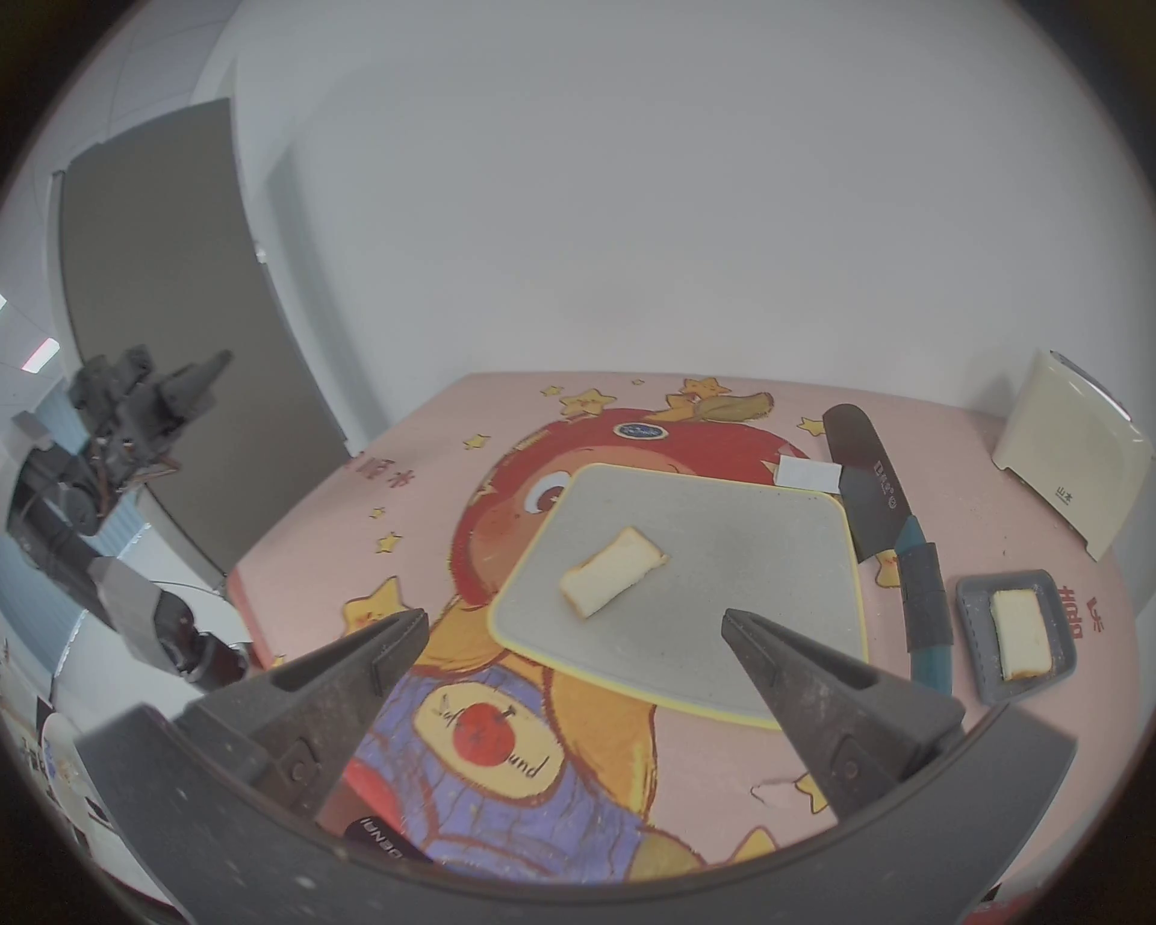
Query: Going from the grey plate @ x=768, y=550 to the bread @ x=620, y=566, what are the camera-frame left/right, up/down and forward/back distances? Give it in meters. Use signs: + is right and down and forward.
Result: -0.115, 0.010, 0.012
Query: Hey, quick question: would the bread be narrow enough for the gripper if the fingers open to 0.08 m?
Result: Yes.
